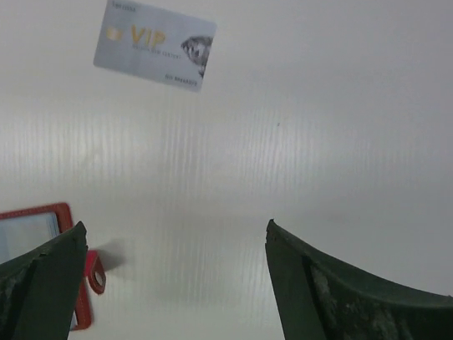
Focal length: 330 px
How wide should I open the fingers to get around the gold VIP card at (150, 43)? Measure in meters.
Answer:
0.05m
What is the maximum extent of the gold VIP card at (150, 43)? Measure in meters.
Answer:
0.09m
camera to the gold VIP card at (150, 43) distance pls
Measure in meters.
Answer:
0.25m
